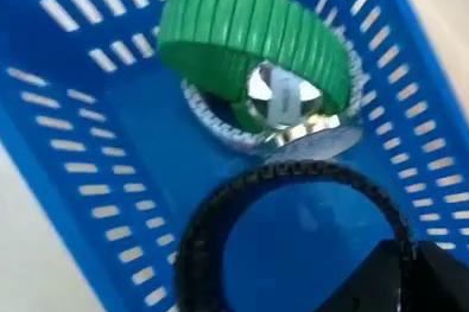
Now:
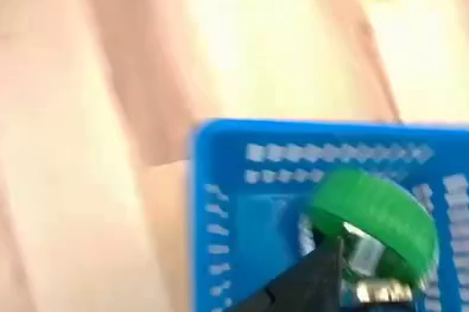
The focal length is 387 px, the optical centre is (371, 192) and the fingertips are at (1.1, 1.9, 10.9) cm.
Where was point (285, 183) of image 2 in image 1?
[151, 56]
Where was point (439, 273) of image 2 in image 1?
[383, 105]
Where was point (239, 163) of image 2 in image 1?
[58, 36]
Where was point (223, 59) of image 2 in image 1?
out of view
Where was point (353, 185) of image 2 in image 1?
out of view
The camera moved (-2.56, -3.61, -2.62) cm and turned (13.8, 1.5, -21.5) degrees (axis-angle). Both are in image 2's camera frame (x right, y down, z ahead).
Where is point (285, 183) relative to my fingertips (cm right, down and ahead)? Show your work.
Same point in image 1: (151, 56)
Lens distortion: small
Without the rotation = (151, 56) rotated by (-13.8, -1.5, 21.5) degrees = (199, 84)
Disparity in y = 84 - 183 = -99 px
Pixels from centre = 84 - 192 = -108 px
Depth = (focal length * move down - pixels from centre * move ahead) / disparity = (387 * (-3.61) - (-108) * (-2.62)) / (-99) = (-1397.07 - 282.96) / (-99) = -1680.03 / (-99) = 17.0 cm
Right of the camera = (x - centre x) * depth / focal length = (285 - 371) * 17.0 / 387 = -3.8 cm
Down from the camera = (y - centre y) * depth / focal length = (183 - 192) * 17.0 / 387 = -0.4 cm
From the fingertips = (right, down, depth) - fingertips = (-3.8, -0.4, 17.0) - (1.1, 1.9, 10.9) = (-4.9, -2.3, 6.1) cm
Is that point where the fingertips would close? no
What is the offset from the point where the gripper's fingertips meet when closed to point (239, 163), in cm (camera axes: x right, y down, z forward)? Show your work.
Same point in image 1: (58, 36)
Lens distortion: small
Without the rotation = (58, 36) rotated by (-13.8, -1.5, 21.5) degrees = (129, 38)
Disparity in y = 38 - 163 = -125 px
Pixels from centre = 38 - 192 = -154 px
Depth = (focal length * move down - pixels from centre * move ahead) / disparity = (387 * (-3.61) - (-154) * (-2.62)) / (-125) = (-1397.07 - 403.48) / (-125) = -1800.55 / (-125) = 14.4 cm
Right of the camera = (x - centre x) * depth / focal length = (239 - 371) * 14.4 / 387 = -4.9 cm
Down from the camera = (y - centre y) * depth / focal length = (163 - 192) * 14.4 / 387 = -1.1 cm
From the fingertips = (right, down, depth) - fingertips = (-4.9, -1.1, 14.4) - (1.1, 1.9, 10.9) = (-6.0, -3.0, 3.5) cm
Is that point where the fingertips would close? no
